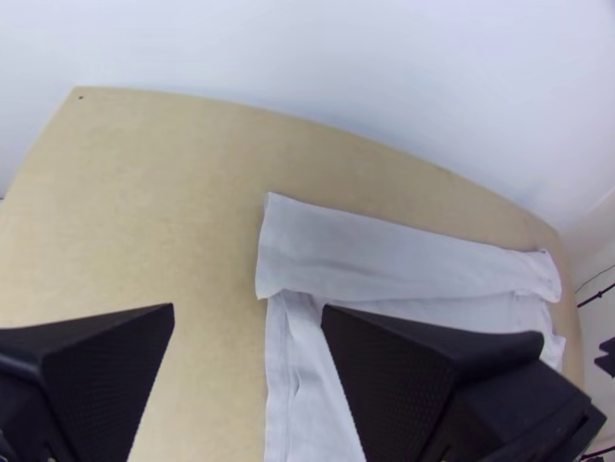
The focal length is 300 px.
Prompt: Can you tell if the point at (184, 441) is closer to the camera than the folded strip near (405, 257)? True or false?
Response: true

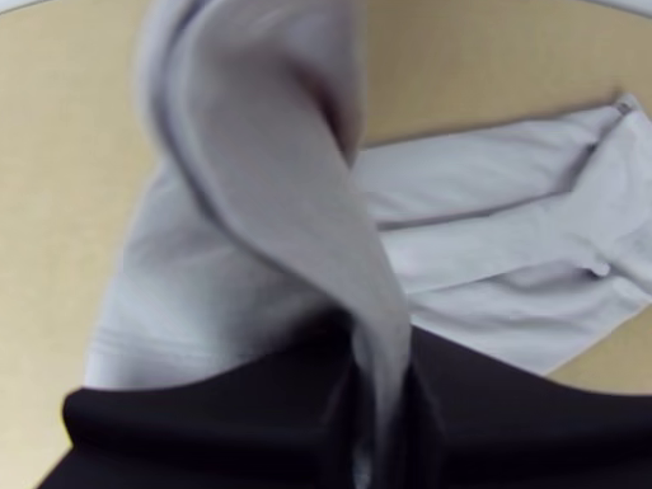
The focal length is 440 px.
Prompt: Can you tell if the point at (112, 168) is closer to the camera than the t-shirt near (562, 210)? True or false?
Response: true

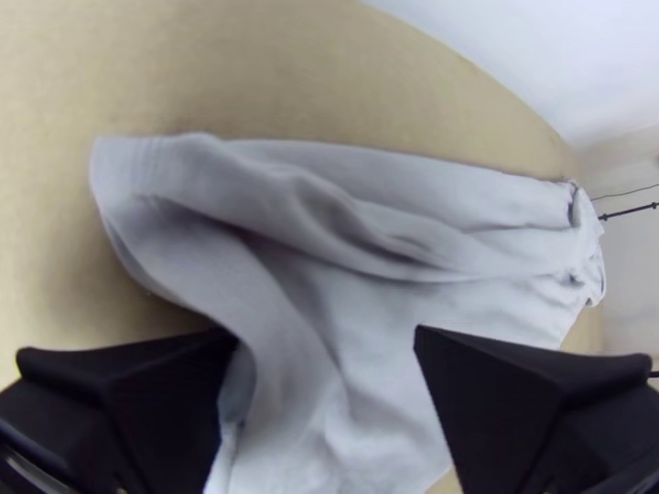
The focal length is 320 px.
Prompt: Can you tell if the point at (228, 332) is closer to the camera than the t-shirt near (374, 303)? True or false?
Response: true

